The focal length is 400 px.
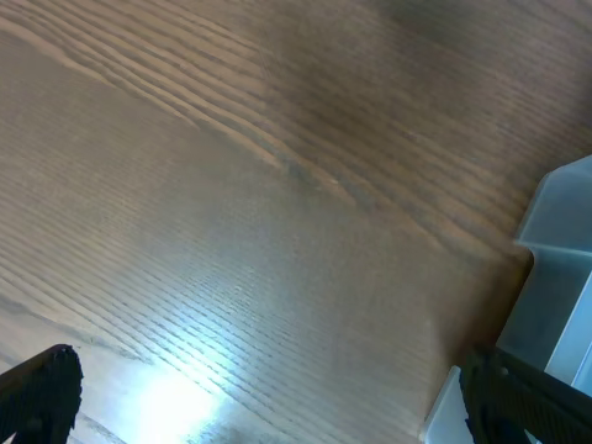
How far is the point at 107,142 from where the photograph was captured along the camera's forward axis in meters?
0.306

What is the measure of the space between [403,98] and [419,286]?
0.478ft

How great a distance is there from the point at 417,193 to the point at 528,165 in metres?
0.087

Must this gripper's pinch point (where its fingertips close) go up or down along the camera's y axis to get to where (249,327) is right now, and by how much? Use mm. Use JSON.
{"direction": "down", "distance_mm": 47}

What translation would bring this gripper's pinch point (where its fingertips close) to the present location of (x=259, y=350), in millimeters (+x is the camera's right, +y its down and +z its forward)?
(-19, 65, 212)

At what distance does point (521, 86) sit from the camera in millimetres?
321

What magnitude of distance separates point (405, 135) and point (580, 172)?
0.119m

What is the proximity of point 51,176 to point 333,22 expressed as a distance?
0.255 m

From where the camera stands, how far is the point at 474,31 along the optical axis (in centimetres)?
32.0

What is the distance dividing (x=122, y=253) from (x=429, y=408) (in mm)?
265

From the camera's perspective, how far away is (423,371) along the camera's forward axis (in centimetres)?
31.3

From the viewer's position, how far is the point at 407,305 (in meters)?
0.313

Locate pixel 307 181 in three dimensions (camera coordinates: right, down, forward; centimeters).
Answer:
(0.8, -3.1, 31.2)

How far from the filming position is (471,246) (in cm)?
31.7

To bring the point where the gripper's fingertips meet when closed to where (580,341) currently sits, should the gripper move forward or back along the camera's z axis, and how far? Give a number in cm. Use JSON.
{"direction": "forward", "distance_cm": 10.7}

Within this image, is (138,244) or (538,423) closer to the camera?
(538,423)

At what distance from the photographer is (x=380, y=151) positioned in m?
0.315

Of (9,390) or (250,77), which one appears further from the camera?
(250,77)

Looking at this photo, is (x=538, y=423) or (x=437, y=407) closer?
(x=538, y=423)

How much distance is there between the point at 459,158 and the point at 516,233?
71 millimetres

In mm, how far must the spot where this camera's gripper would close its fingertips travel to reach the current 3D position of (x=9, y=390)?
51

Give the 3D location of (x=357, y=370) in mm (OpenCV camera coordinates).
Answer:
(46, 114, 310)

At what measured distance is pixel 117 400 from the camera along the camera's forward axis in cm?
30.1

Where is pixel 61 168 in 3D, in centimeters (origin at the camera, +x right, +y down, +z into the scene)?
(-18.8, -4.3, 30.3)

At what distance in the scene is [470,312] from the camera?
31.5cm
